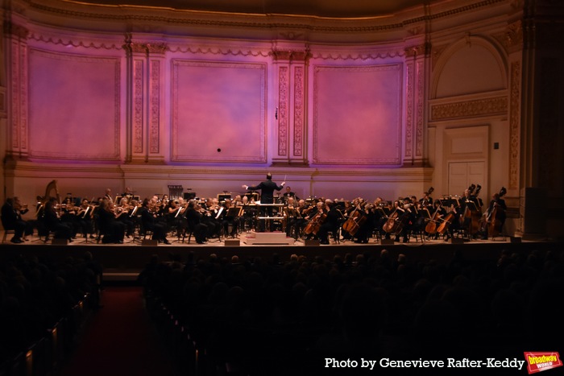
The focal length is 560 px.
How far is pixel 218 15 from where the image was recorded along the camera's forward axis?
63.5ft

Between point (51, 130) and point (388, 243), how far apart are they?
481 inches

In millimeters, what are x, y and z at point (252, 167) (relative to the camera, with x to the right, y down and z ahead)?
(-1045, -744, 19828)

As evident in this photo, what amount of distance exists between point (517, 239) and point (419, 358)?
11.1 m

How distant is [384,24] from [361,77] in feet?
6.57

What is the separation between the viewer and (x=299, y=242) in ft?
43.9

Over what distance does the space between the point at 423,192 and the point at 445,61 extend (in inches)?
172

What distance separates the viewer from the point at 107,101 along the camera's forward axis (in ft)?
63.0

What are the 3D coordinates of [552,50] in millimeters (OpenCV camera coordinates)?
(7445, -3794, 15367)

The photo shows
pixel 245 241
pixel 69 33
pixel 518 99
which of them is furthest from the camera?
pixel 69 33

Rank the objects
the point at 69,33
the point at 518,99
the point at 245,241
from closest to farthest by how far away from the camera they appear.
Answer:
the point at 245,241 → the point at 518,99 → the point at 69,33

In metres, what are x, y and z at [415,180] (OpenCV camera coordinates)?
(4.53, -0.25, 18.94)

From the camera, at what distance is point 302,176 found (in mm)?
19609

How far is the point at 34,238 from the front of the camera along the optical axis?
14180 millimetres

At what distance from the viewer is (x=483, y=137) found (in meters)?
17.4

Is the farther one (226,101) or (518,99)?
(226,101)

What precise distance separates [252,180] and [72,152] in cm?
616

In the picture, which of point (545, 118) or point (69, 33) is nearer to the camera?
point (545, 118)

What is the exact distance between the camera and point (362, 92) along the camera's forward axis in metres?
20.2

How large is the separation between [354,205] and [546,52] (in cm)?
690

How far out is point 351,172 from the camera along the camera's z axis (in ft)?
65.6

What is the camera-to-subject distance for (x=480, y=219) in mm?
14797

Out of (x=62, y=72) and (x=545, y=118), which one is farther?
(x=62, y=72)
